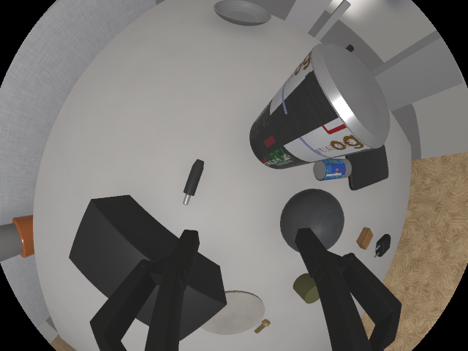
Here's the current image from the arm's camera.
Prompt: Relative to the hand, does the battery located at [332, 169] fall on the left or right?
Response: right

Prompt: Fingertips to the box located at [134, 239], what's the distance, in cm? Digits only.
Response: 8.0

Prompt: What move in the plane at right angles to the fingers makes the tool tip face the bolt located at [262, 325] head-on, in cm? Digits only. Use signs: + is right and down.
Response: [+3.2, +18.4]

Prompt: How far must you still advance to be level with the cylinder located at [306, 288], in cm? Digits only.
Response: 1.3

